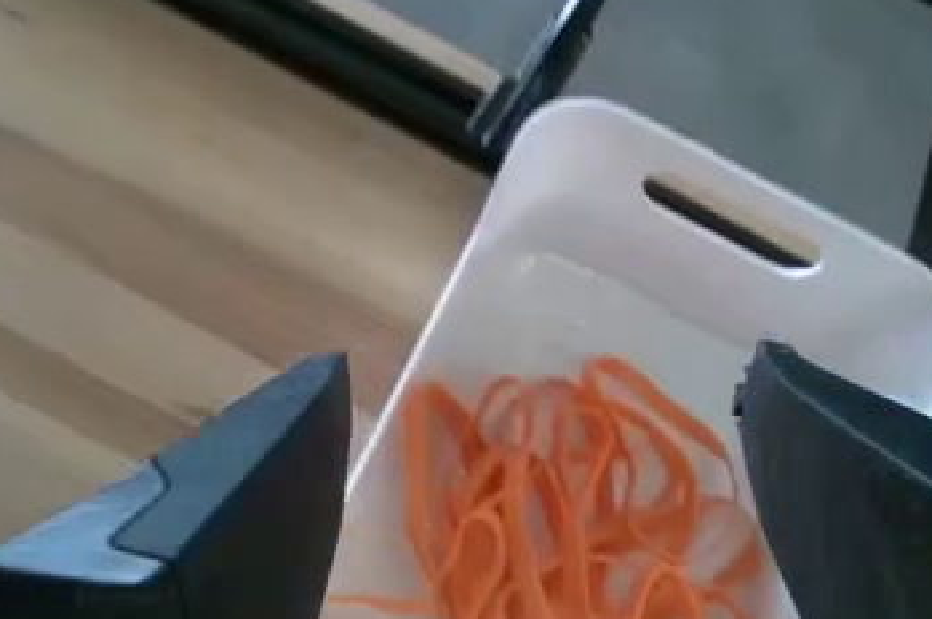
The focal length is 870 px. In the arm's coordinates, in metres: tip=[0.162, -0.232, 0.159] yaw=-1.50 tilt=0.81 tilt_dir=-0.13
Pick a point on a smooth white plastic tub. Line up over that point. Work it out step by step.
Smooth white plastic tub: at (591, 276)
Where the gripper would land: (394, 529)
Gap right in the image ≈ 0.065 m
Gap up in the image ≈ 0.086 m
Image right, in the arm's axes = (cos(yaw), sin(yaw)) = (cos(-1.50), sin(-1.50)) = (0.071, -0.997)
Image up, in the arm's axes = (-sin(yaw), cos(yaw)) = (0.997, 0.071)
Move = gap right × image right + gap up × image up = 0.065 × (0.071, -0.997) + 0.086 × (0.997, 0.071) = (0.090, -0.059) m
New position = tip + move = (0.162, -0.232) + (0.090, -0.059) = (0.252, -0.291) m
Length of the move = √(0.090² + (-0.059)²) = 0.108 m
Lined up already (within 0.02 m)? 0.108 ≥ 0.02, so no
